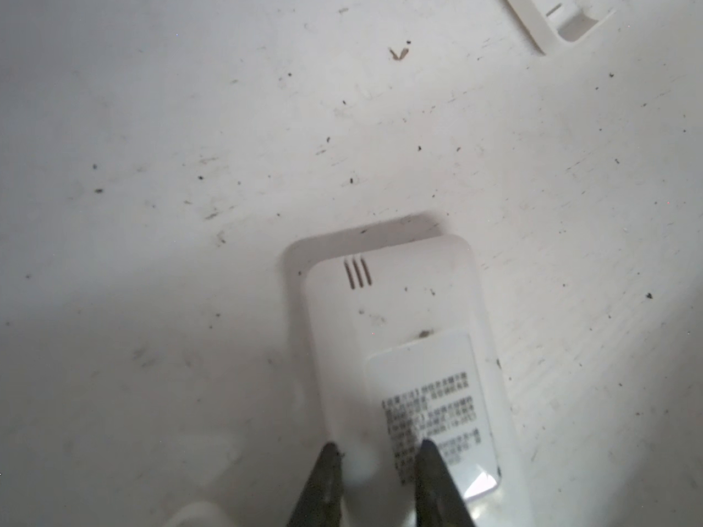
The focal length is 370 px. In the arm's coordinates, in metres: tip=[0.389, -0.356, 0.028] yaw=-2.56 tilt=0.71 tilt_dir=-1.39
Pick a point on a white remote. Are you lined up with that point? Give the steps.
White remote: at (394, 312)
Spot straight below the gripper: (373, 460)
Error right in the image ≈ 0.006 m
Error up in the image ≈ 0.035 m
Image right, in the arm's axes = (cos(yaw), sin(yaw)) = (cos(-2.56), sin(-2.56)) = (-0.836, -0.549)
Image up, in the arm's axes = (-sin(yaw), cos(yaw)) = (0.549, -0.836)
Move = error right × image right + error up × image up = 0.006 × (-0.836, -0.549) + 0.035 × (0.549, -0.836) = (0.014, -0.033) m
Goal = tip + move = (0.389, -0.356) + (0.014, -0.033) = (0.403, -0.389) m
Length of the move = √(0.014² + (-0.033)²) = 0.036 m
Lined up (within 0.02 m)? 0.036 ≥ 0.02, so no
